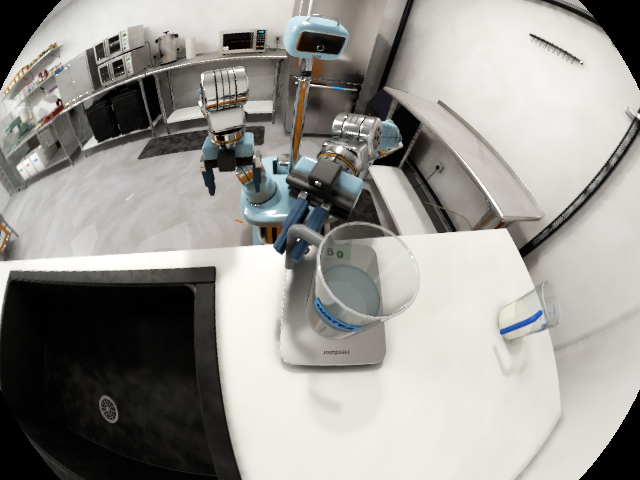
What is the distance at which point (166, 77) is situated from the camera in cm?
172.0

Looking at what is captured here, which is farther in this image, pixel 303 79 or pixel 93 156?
pixel 93 156

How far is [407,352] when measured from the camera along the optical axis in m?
0.32

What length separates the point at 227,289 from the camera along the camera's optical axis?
33.2 cm

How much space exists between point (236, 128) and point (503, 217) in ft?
3.03

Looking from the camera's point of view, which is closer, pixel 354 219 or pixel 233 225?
pixel 233 225

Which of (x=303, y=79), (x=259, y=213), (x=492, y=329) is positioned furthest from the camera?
(x=259, y=213)

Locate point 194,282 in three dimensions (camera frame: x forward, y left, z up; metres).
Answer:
(0.318, 0.216, -0.073)

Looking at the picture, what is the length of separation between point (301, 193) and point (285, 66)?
9.219ft

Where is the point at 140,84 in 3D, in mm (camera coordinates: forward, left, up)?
(1317, 2031, 1759)

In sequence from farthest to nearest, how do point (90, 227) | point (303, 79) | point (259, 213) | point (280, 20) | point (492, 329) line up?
point (280, 20), point (90, 227), point (259, 213), point (303, 79), point (492, 329)

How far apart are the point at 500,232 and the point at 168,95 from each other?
144.85 inches

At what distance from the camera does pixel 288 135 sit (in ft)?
7.40

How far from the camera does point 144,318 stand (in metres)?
0.44

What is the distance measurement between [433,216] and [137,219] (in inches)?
108.00

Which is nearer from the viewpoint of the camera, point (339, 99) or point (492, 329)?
point (492, 329)

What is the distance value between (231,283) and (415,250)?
387mm

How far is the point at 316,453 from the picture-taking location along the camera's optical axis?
20.6 cm

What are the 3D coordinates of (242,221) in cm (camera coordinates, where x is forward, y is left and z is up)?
(150.4, 57.4, 13.7)

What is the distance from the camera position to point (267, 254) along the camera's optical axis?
0.38 m

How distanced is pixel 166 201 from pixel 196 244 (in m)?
0.59

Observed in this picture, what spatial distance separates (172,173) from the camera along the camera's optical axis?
1.67 m

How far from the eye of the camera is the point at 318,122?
2129 millimetres
